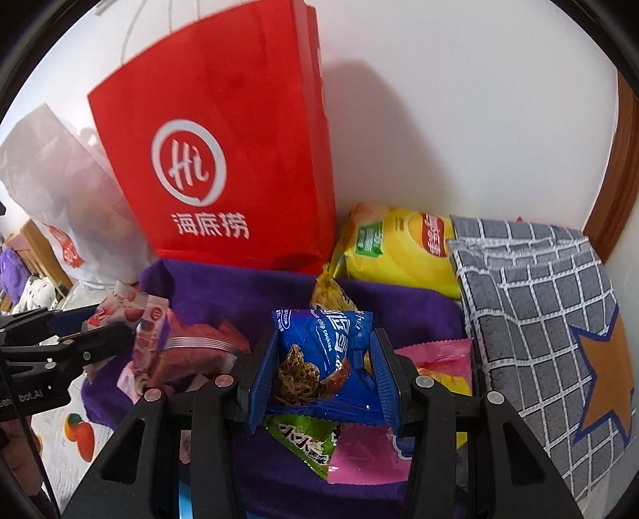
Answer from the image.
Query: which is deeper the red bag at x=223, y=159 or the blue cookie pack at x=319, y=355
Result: the red bag
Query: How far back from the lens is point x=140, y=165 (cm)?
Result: 17.2 cm
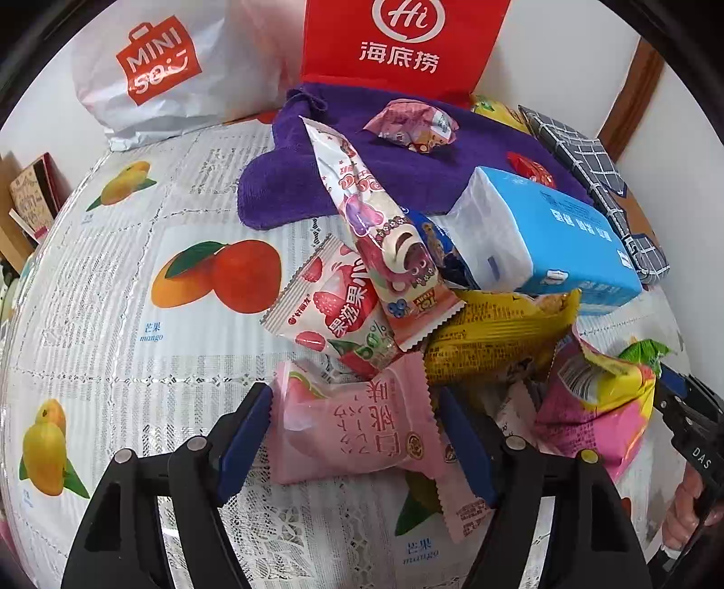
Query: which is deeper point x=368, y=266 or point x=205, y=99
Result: point x=205, y=99
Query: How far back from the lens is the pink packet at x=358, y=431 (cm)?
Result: 10.2 cm
